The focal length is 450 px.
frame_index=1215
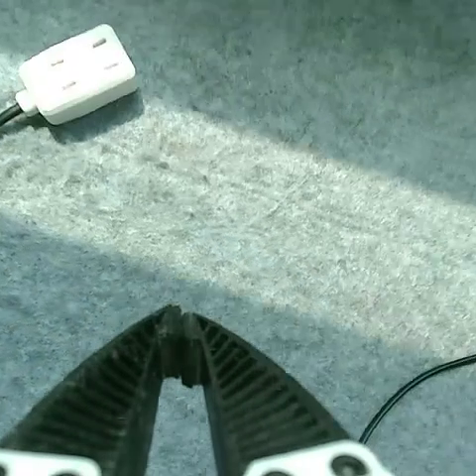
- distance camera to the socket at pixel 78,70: 20.9 centimeters.
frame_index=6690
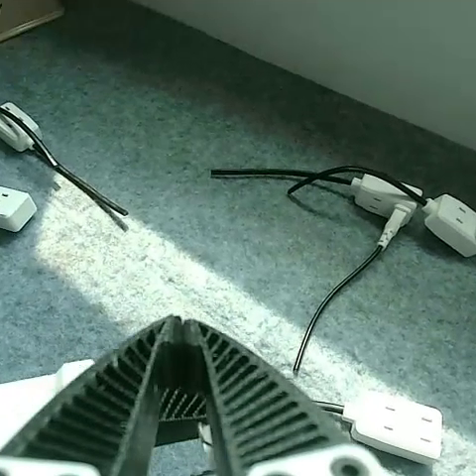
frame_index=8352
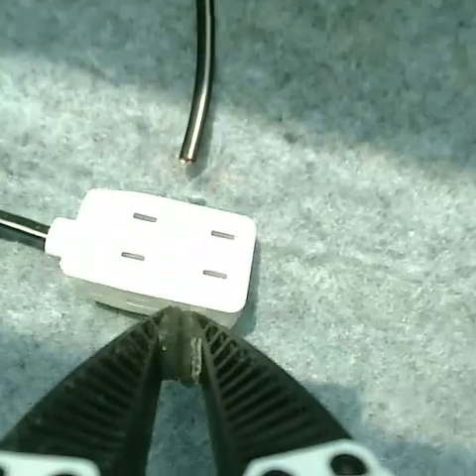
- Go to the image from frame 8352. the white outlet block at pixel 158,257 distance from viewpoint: 12.6 centimeters.
